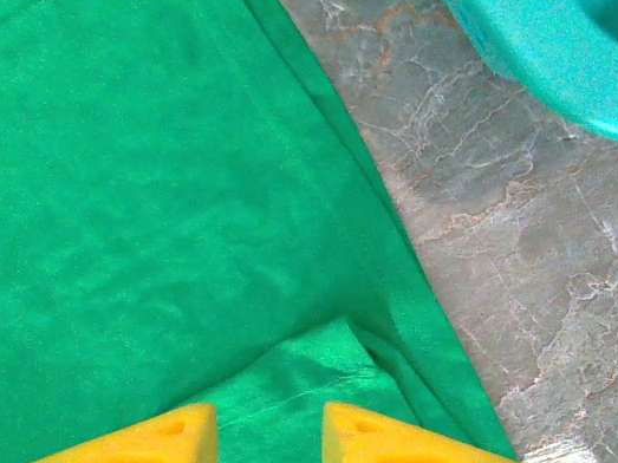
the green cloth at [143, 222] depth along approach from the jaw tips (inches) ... 5
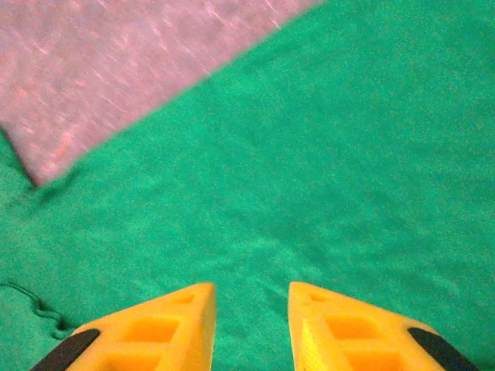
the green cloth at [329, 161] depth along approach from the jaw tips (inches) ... 4
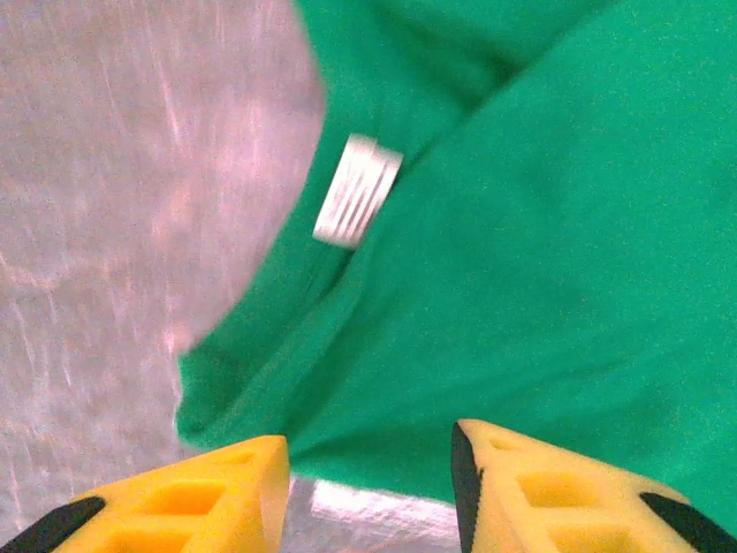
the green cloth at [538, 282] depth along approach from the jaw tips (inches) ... 3
